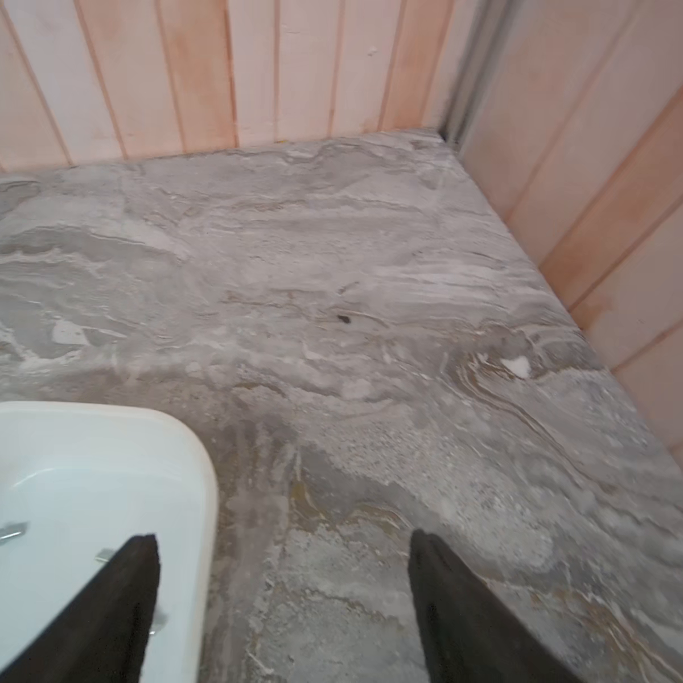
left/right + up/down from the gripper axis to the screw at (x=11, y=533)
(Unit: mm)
Move the gripper 171mm left and 119mm down.
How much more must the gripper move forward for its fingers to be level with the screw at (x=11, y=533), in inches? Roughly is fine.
4in from the fingertips.
